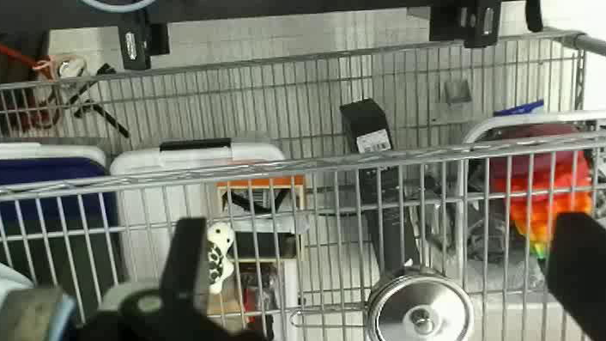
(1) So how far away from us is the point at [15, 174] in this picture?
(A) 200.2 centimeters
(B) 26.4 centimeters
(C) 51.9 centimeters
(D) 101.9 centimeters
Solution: (D)
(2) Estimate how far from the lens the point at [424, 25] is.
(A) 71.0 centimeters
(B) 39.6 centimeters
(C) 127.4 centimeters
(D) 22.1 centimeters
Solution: (C)
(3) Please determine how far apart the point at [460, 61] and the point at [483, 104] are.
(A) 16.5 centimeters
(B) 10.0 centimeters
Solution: (B)
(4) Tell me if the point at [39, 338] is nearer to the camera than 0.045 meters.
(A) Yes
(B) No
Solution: (B)
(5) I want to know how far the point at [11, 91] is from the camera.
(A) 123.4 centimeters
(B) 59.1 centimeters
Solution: (A)
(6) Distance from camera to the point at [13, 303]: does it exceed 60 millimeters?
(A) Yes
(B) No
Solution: (A)
